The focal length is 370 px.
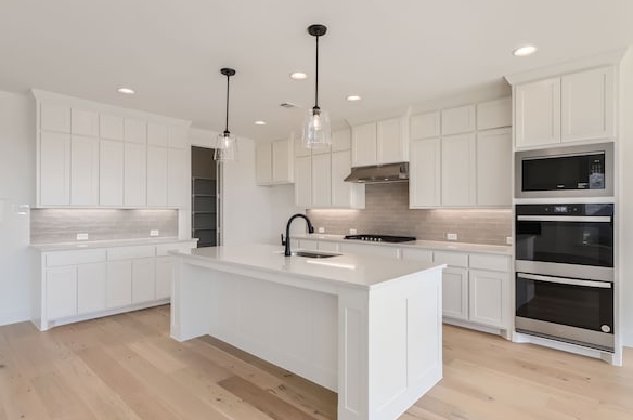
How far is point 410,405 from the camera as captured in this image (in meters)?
2.37

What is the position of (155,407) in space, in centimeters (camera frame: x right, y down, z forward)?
(-105, 129, 235)

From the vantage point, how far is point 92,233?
4.65 metres

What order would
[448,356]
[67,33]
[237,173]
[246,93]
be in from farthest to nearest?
1. [237,173]
2. [246,93]
3. [448,356]
4. [67,33]

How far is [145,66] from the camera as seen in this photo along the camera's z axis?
327 centimetres

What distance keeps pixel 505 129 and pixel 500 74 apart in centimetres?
64

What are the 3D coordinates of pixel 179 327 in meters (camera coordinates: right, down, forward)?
(-1.32, 1.13, 3.49)

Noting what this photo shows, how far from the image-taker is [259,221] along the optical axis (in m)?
6.66

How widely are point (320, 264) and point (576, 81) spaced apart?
2.72 metres

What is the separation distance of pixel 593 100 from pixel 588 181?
26.7 inches

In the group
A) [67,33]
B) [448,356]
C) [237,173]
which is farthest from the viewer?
[237,173]

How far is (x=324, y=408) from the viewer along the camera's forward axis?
2.35 metres

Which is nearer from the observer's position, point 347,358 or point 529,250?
point 347,358

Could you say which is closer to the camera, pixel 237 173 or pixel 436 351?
pixel 436 351

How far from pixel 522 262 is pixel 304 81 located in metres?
2.75

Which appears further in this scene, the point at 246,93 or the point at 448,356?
the point at 246,93

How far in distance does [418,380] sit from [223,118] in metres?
4.11

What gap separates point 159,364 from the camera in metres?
3.00

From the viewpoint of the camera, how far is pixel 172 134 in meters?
5.11

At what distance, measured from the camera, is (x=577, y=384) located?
267 cm

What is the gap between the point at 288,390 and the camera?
102 inches

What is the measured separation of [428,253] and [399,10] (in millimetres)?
2599

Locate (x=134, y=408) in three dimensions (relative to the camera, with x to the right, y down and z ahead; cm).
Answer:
(-118, 129, 234)
